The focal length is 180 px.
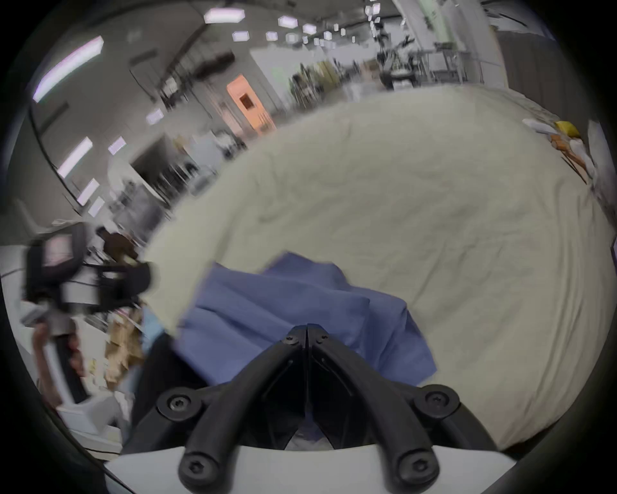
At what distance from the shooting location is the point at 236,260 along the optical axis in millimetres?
295

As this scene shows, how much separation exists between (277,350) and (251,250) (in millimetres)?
234

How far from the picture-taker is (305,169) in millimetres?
385

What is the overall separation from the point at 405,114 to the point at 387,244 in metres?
0.448

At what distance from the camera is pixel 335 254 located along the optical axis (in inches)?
8.44

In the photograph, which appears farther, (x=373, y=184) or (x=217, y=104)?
(x=217, y=104)

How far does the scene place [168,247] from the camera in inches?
22.21

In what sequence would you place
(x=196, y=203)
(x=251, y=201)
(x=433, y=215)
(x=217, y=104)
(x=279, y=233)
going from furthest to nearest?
(x=217, y=104) → (x=196, y=203) → (x=251, y=201) → (x=279, y=233) → (x=433, y=215)

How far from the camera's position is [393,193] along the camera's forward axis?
229 mm

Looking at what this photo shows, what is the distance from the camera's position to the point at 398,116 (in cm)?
37.8

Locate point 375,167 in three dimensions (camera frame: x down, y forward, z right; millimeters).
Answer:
(-137, 281, 114)

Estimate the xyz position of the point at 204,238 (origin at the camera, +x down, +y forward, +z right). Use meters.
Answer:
(-0.023, 0.416, -0.265)

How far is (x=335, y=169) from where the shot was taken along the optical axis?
0.330 m

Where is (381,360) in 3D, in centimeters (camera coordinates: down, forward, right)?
(9.1, 12.3, 5.9)

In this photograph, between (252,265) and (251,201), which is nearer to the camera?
(252,265)

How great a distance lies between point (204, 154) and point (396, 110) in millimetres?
2721

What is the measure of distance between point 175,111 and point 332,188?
8501mm

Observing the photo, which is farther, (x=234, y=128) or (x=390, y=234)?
(x=234, y=128)

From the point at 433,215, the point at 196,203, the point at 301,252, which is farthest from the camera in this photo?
the point at 196,203

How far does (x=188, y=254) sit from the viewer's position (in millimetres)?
411

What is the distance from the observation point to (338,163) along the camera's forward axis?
0.341 meters

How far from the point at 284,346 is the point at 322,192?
0.264 metres

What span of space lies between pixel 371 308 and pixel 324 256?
9.0 centimetres
